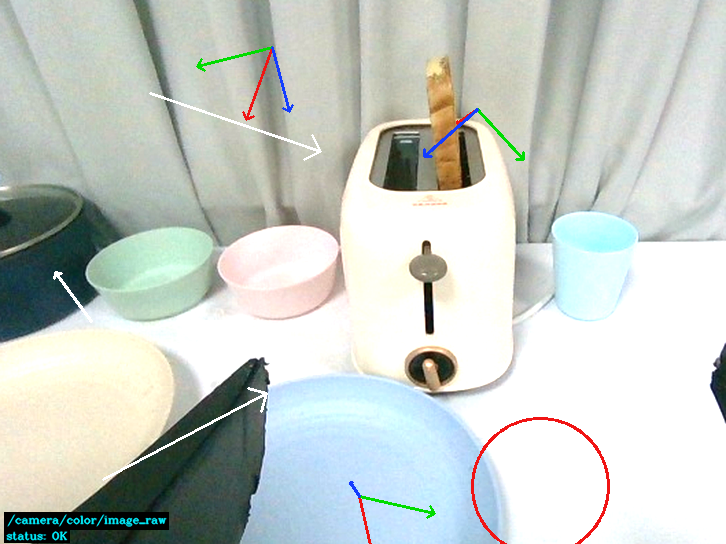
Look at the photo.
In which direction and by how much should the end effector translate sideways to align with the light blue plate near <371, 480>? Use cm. 4.5 cm left.
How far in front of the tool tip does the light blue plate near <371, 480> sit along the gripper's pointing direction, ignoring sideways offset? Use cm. 16.1 cm.
